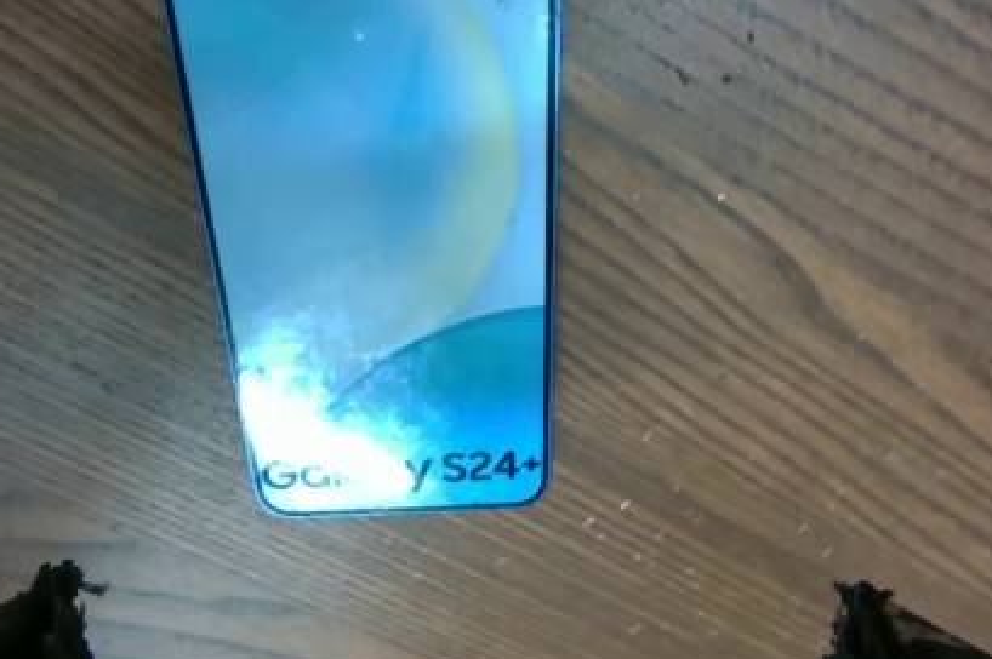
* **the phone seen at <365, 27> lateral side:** Left.
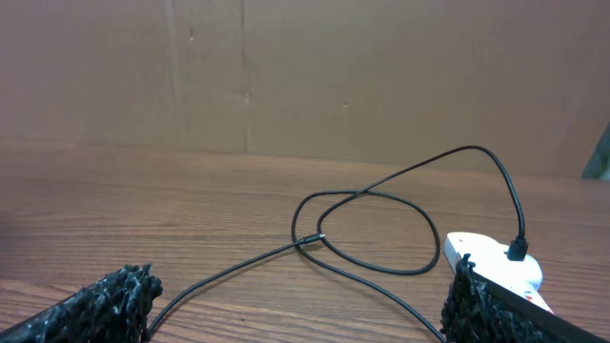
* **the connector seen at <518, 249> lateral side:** Right.
